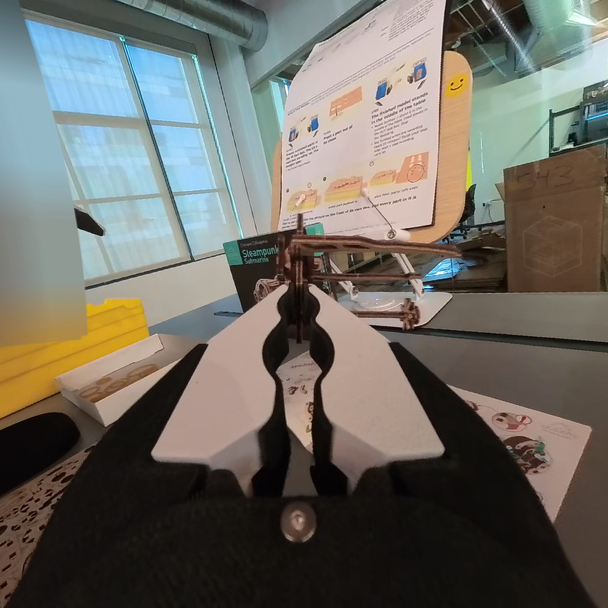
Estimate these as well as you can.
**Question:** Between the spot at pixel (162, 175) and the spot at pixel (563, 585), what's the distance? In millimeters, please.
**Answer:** 3606 mm

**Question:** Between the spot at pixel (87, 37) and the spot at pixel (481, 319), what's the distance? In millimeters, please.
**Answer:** 3779 mm

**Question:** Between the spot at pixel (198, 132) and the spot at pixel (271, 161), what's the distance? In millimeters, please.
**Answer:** 841 mm

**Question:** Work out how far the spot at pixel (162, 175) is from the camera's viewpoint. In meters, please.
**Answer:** 3.062 m

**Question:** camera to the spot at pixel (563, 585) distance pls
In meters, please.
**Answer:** 0.045 m

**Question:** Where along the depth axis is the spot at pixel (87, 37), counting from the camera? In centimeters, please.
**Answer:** 260.6 cm

